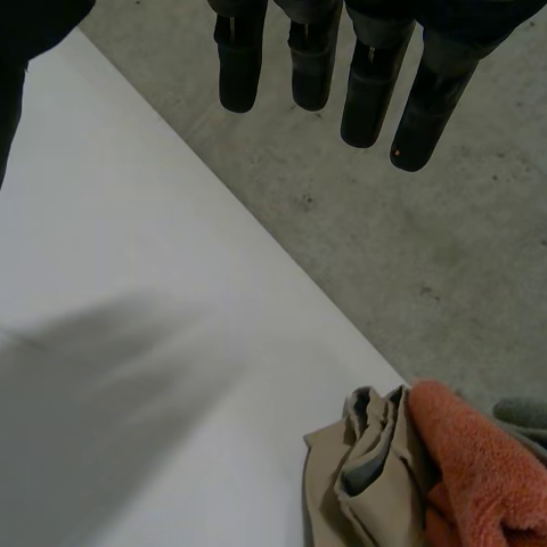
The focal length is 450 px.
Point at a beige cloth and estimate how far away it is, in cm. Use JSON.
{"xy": [368, 467], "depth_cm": 26.0}
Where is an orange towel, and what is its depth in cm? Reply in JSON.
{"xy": [495, 498], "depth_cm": 19.9}
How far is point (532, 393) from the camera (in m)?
0.575
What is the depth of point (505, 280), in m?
0.570
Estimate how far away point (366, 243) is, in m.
0.631
